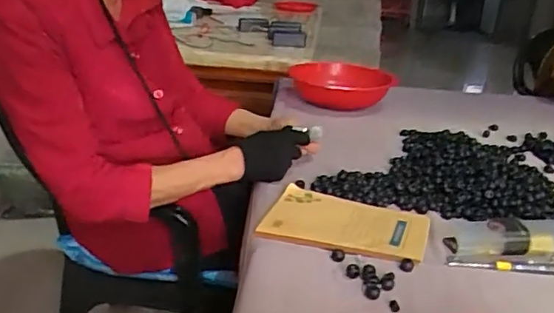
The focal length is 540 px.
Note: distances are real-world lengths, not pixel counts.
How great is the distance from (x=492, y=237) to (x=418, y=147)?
13.53 inches

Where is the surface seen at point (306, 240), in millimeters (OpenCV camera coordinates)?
(37, 107, 683)

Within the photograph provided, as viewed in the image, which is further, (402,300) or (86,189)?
(86,189)

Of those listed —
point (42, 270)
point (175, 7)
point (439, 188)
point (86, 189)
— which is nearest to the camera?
point (86, 189)

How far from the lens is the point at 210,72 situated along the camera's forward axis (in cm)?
196.3

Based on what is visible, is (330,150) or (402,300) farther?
(330,150)

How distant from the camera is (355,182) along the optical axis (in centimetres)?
86.1

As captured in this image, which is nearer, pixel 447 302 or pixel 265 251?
pixel 447 302

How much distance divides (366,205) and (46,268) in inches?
45.07

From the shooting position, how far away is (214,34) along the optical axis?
2.35m

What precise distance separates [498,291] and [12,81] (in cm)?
68.0

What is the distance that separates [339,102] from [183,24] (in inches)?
51.47

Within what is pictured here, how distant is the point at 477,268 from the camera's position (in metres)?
0.66

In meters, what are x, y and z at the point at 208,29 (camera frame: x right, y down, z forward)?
(-0.304, -0.568, 2.414)

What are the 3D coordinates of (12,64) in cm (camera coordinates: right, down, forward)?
(-35.4, -12.4, 72.4)

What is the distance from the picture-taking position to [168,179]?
31.25 inches

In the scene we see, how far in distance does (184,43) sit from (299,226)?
1.50 metres

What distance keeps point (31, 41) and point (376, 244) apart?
527mm

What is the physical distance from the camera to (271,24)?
92.30 inches

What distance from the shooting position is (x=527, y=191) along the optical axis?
33.02 inches

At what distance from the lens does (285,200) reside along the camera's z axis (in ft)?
2.59

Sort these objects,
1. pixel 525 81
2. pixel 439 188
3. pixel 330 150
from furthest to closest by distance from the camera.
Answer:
pixel 525 81, pixel 330 150, pixel 439 188

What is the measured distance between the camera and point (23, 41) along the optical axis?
0.72 m
